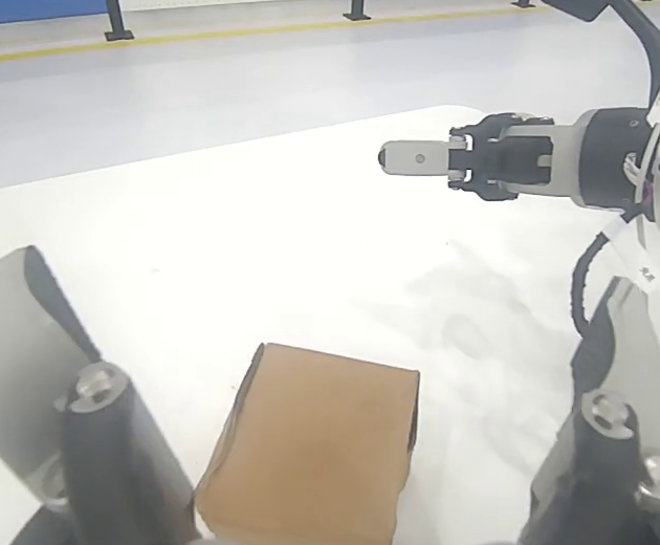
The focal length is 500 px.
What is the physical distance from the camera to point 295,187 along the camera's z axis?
52.6cm

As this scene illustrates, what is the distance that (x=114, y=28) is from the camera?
9.000ft

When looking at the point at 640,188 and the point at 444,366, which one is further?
the point at 444,366

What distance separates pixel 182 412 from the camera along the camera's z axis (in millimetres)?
322

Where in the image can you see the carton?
(314,459)

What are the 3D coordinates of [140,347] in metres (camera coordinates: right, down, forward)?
(-0.133, 0.053, 0.361)

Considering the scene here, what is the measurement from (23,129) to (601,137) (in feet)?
7.634

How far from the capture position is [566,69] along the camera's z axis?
274.0cm

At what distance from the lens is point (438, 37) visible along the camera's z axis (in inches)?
120.94

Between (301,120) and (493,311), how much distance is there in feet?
6.206

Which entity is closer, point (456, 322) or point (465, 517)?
point (465, 517)

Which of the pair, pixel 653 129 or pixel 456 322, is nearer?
pixel 653 129

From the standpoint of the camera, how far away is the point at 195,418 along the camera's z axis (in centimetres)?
31.9

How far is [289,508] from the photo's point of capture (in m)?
0.193

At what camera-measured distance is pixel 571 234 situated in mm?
476

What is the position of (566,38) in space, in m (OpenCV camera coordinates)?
(1.572, -1.562, 3.191)

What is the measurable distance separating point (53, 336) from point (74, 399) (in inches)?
0.56

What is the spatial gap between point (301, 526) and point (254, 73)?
259.2 cm
